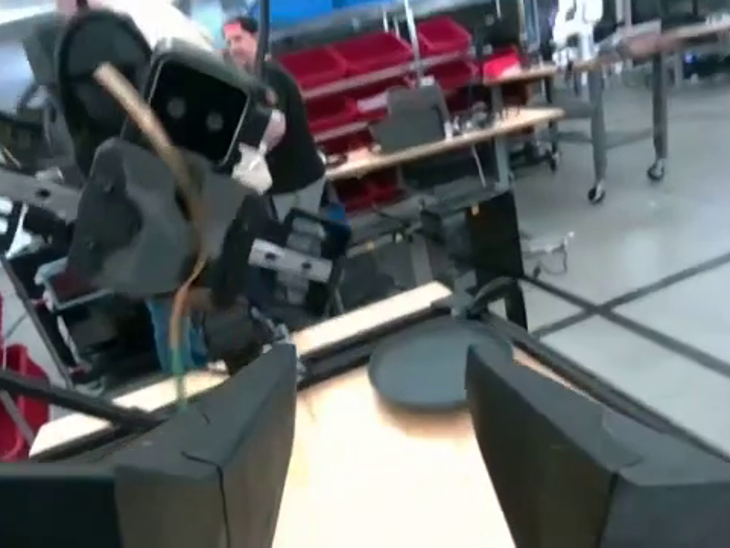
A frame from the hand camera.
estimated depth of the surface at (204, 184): 7.8 inches
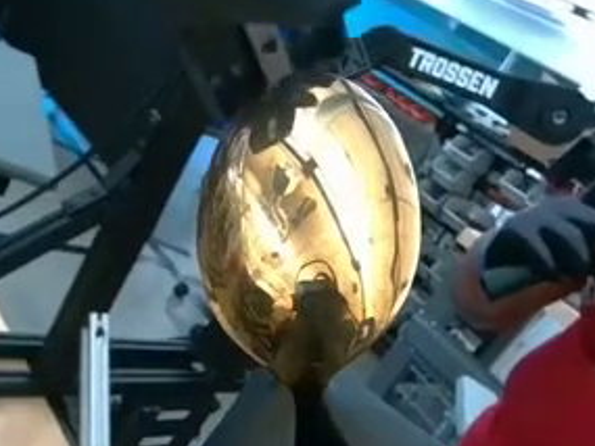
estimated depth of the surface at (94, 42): 130.0 inches
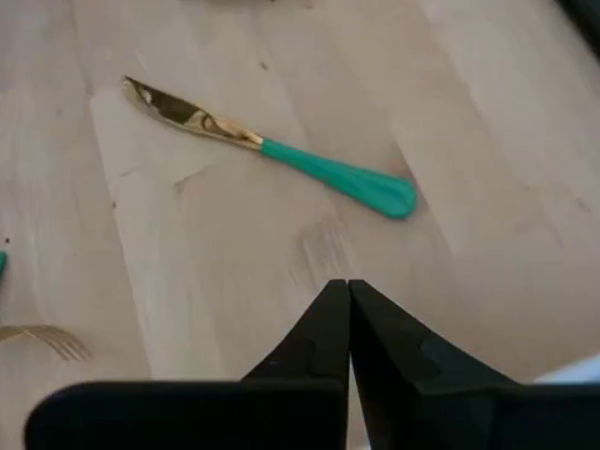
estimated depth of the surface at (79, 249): 10.9 inches
